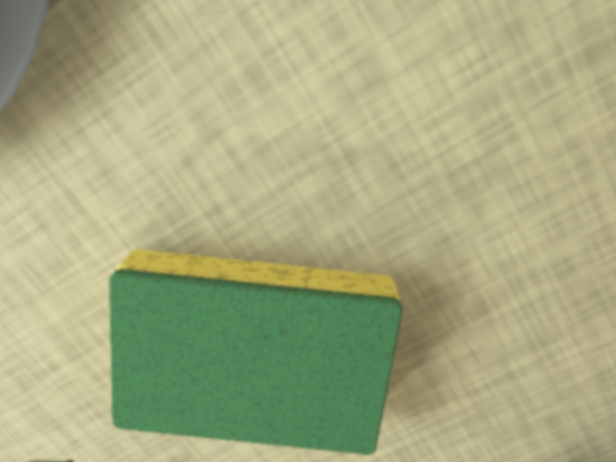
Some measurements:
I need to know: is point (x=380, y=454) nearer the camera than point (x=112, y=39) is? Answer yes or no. No.
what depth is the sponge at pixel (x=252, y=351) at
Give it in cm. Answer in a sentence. The z-distance from the camera to the sponge at pixel (x=252, y=351) is 19.6 centimetres.
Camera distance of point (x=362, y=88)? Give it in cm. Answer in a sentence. The depth of point (x=362, y=88) is 19.0 centimetres.
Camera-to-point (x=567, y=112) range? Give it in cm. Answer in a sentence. In this image, the depth of point (x=567, y=112) is roughly 19.2 centimetres.
